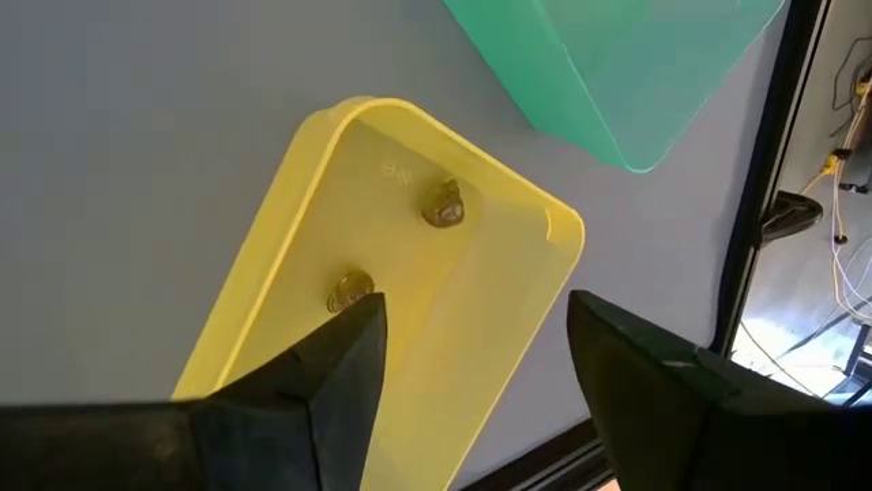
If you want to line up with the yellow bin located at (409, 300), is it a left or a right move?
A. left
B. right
A

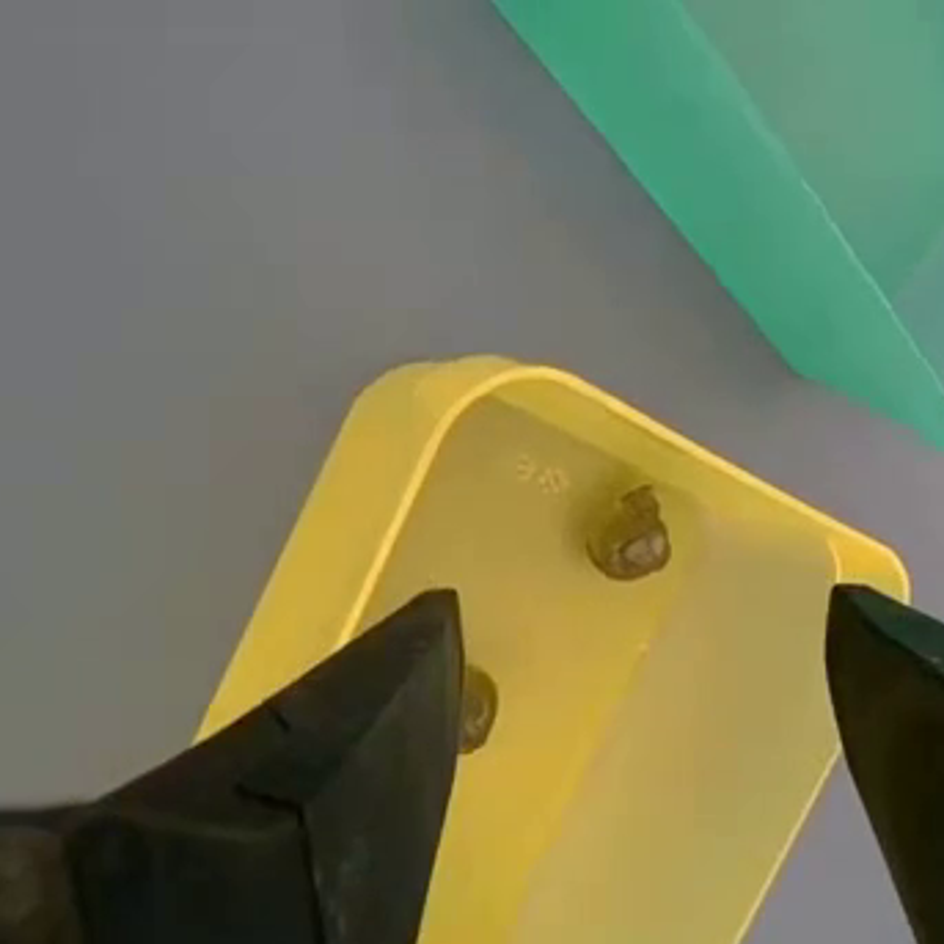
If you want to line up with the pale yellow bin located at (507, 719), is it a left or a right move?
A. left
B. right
A

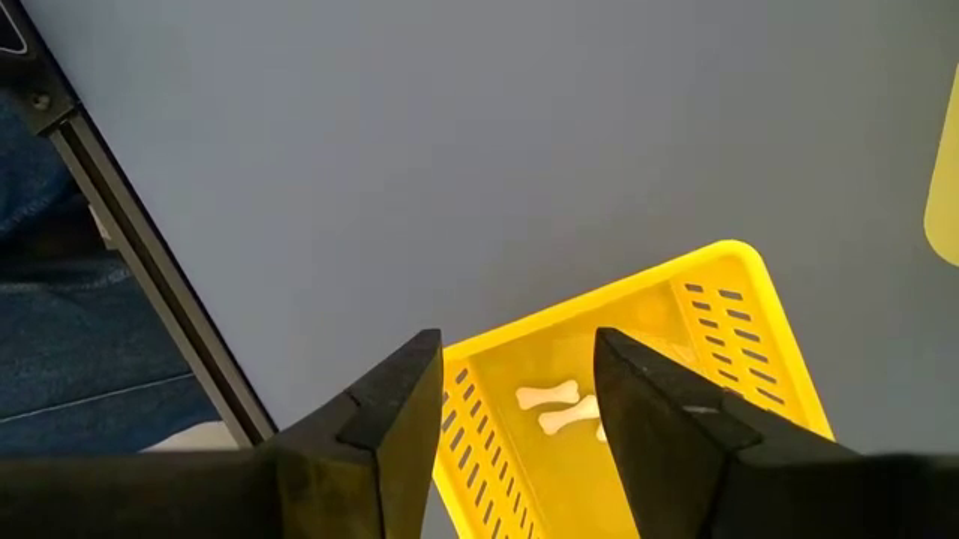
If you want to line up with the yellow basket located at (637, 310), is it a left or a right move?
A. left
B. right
B

